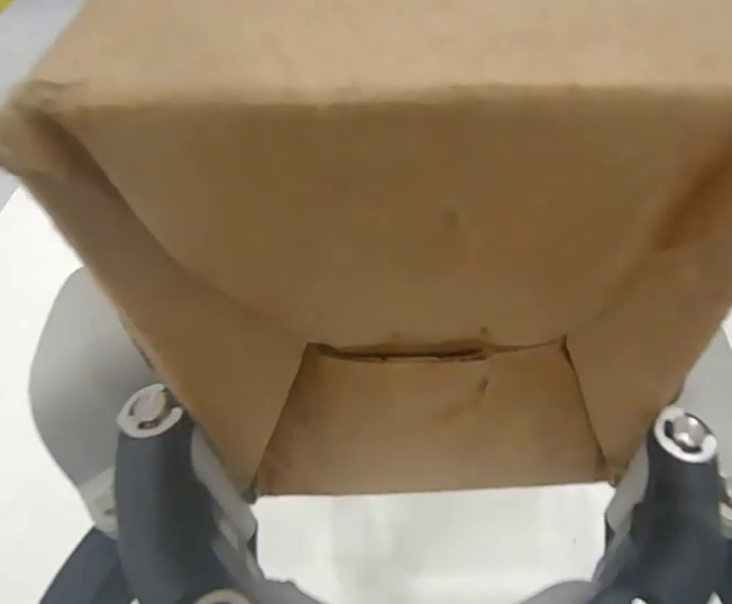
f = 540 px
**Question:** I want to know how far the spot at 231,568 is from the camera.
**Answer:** 71 mm.

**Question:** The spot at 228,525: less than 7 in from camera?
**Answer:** Yes.

